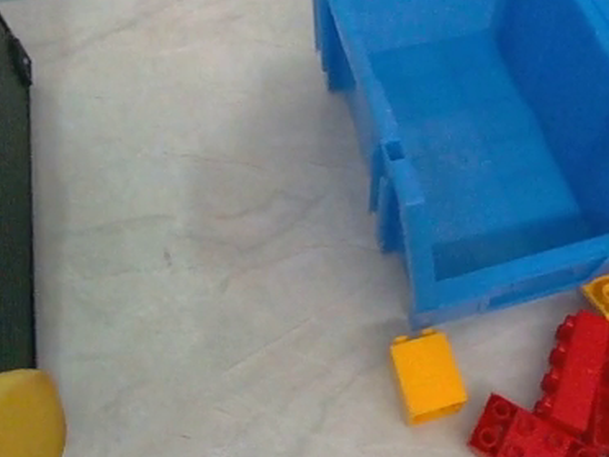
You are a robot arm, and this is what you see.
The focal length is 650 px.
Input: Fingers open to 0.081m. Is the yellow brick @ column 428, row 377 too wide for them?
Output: no
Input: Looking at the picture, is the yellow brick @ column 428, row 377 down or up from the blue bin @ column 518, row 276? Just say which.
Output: down
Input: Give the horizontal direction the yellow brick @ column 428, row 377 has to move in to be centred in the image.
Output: left
